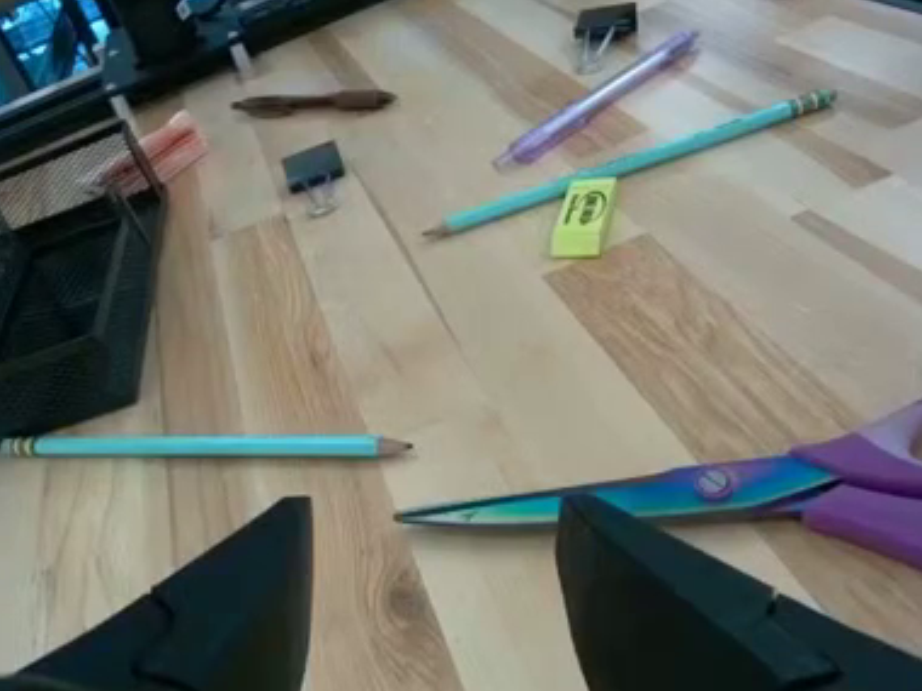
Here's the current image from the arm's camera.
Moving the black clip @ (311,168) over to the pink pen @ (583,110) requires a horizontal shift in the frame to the right.
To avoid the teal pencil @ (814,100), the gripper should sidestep left.
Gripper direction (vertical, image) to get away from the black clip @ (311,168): down.
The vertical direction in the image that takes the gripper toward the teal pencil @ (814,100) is up.
